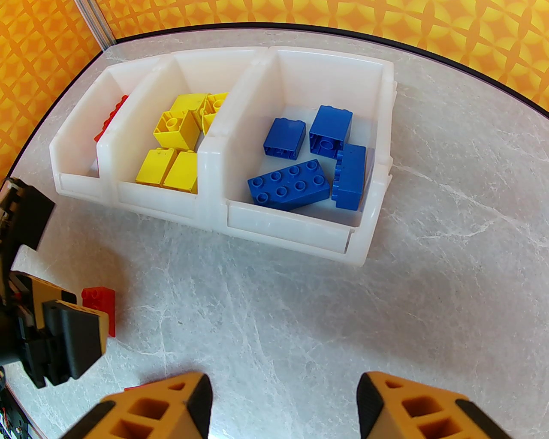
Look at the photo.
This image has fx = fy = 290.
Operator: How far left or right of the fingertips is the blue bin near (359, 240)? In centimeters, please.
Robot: Maybe 5.4 cm right.
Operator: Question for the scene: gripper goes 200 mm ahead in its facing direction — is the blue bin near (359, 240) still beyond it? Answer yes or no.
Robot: no
